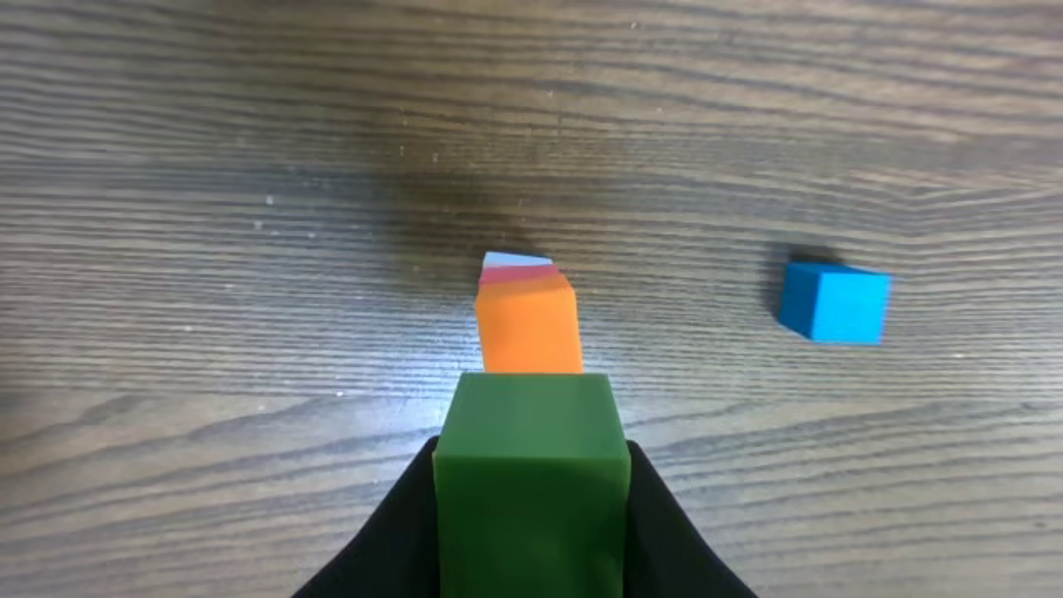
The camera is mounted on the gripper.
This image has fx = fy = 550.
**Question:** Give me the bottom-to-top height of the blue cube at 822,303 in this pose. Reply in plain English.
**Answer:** It's 0.03 m tall.

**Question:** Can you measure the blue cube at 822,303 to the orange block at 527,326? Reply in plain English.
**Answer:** The distance is about 0.12 m.

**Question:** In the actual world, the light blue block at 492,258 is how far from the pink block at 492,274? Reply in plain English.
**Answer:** Approximately 0.03 m.

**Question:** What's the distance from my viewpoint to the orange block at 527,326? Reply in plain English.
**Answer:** The camera is 0.15 m from the orange block at 527,326.

